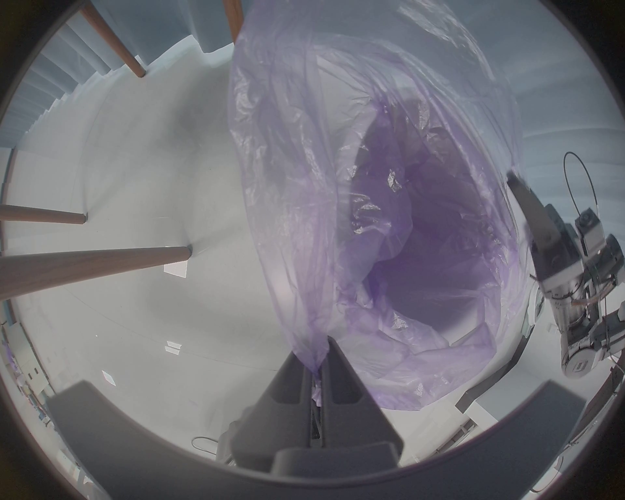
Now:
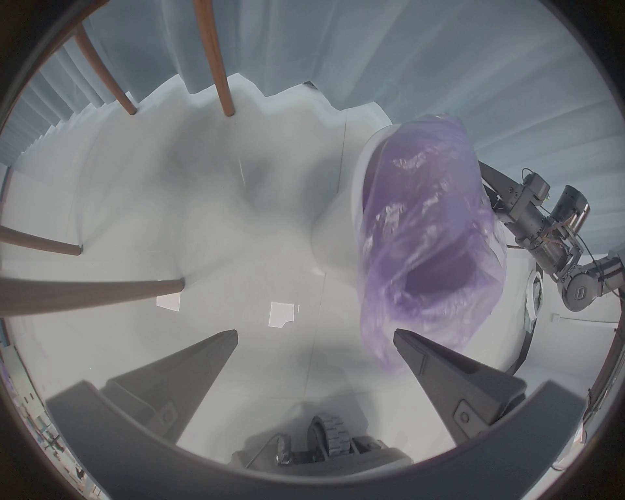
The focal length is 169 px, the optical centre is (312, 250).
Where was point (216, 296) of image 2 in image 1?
[224, 265]
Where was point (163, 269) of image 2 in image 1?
[170, 236]
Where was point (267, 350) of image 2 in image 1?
[273, 322]
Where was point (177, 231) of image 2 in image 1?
[185, 196]
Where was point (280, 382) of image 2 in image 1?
[283, 355]
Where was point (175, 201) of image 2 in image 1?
[185, 164]
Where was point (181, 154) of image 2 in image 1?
[192, 115]
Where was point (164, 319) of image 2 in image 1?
[170, 287]
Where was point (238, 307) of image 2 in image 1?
[246, 277]
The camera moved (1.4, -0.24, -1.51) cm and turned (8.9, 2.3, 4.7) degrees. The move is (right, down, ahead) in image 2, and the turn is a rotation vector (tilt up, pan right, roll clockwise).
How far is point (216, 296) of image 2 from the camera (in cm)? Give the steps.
Same point in image 1: (224, 265)
Lens distortion: too large to triangulate
Estimated depth: about 30.4 cm
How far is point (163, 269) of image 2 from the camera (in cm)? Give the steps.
Same point in image 1: (170, 236)
Lens distortion: too large to triangulate
Estimated depth: about 27.9 cm
